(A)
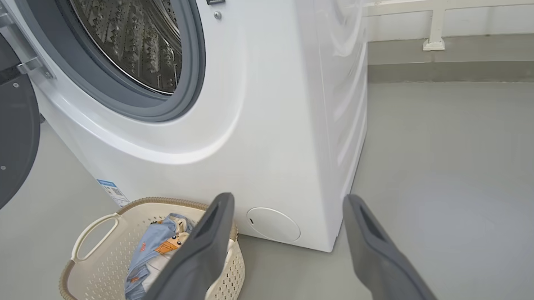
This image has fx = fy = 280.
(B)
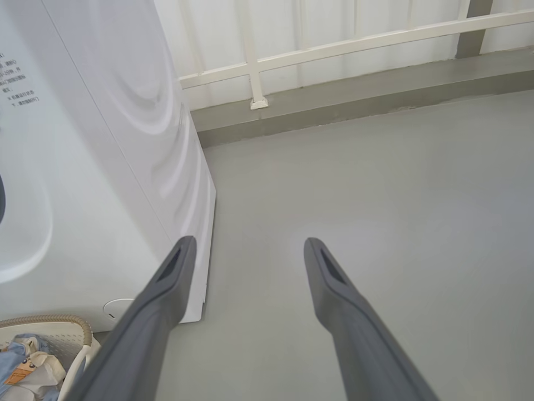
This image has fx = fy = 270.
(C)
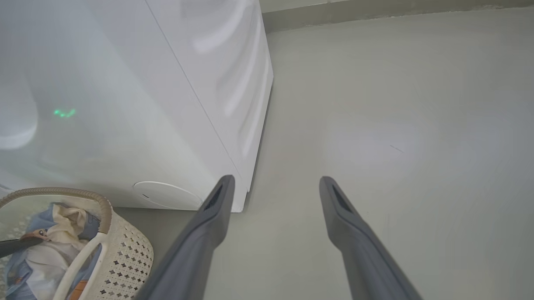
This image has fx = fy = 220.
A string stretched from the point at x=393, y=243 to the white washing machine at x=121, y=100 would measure 36.5 cm.
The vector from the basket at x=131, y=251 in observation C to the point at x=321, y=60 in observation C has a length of 63.4 cm.
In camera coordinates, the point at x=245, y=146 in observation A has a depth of 39.5 cm.
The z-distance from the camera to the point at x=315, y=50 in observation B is 101.5 cm.
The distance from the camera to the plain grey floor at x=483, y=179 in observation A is 56.3 cm.
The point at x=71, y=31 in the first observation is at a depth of 47.8 cm.
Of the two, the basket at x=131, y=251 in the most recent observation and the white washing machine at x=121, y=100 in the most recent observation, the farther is the basket.
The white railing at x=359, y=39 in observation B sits 101.2 cm from the camera.
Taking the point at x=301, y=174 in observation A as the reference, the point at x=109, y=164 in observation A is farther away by 20.7 cm.
